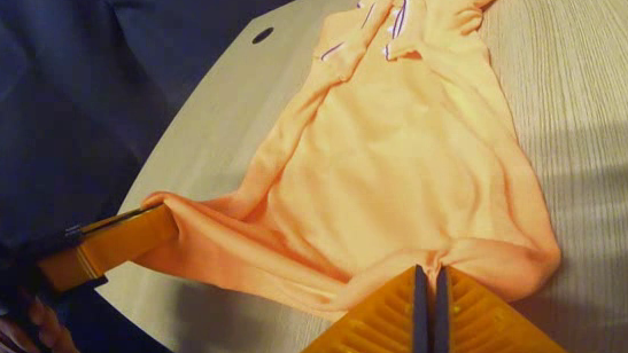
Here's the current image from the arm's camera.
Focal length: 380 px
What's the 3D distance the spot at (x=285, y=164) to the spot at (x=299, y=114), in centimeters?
6.6cm.
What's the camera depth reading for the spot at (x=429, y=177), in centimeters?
24.0cm.
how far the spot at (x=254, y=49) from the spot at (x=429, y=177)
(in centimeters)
51.1cm.
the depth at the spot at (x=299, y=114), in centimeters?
36.9cm.
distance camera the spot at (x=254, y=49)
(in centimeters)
63.6cm.
